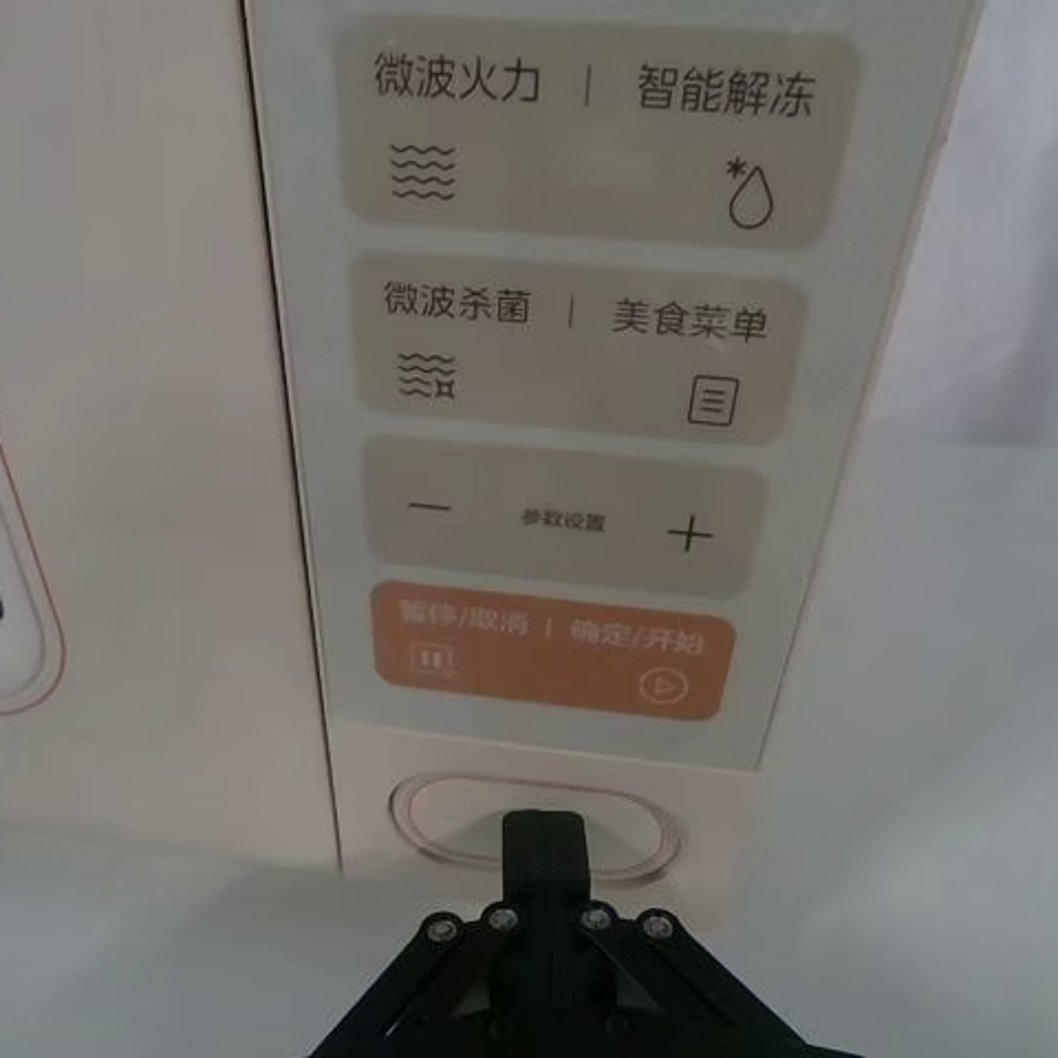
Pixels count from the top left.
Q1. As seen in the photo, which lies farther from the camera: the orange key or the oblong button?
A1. oblong button

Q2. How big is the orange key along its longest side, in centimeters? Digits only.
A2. 6

